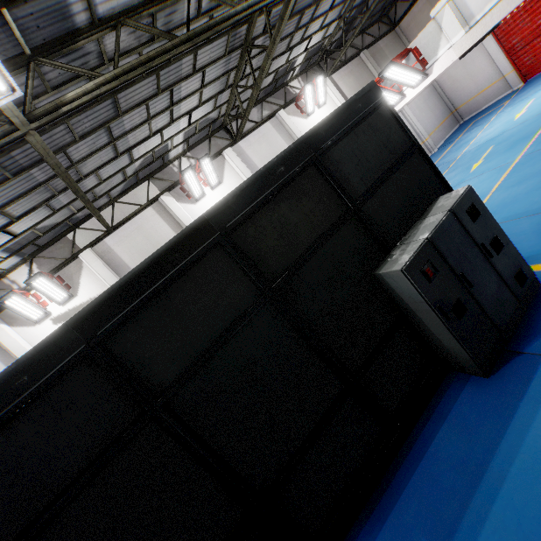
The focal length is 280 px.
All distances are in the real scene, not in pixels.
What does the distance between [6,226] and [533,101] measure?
21621mm

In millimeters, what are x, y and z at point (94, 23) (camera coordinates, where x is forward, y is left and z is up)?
(5600, 3507, 4940)

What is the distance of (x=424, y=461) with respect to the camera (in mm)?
3889

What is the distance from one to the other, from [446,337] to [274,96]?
15933mm

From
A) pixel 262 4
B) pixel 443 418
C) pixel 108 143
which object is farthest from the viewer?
pixel 108 143

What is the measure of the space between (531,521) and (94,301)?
16.6 ft

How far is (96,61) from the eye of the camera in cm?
640

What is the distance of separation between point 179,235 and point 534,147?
38.8 ft

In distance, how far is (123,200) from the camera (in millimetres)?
12530

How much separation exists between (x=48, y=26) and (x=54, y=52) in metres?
0.38

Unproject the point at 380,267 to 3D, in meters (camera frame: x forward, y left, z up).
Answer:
(4.42, -1.73, 0.05)

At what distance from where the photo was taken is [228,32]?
29.0 ft

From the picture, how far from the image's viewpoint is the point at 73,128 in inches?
291

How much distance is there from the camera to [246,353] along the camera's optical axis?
3.73 meters

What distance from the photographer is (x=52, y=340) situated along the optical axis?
3.01 meters

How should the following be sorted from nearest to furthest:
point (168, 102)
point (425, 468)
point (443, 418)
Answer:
point (425, 468)
point (443, 418)
point (168, 102)

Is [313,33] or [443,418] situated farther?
[313,33]

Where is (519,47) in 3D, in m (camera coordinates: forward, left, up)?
(16.13, -14.18, 12.70)

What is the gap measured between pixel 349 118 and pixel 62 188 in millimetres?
9372

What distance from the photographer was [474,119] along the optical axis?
18462mm

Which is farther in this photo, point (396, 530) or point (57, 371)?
point (396, 530)

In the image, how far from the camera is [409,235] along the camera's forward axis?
15.2 ft

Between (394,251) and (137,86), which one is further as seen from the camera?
(137,86)
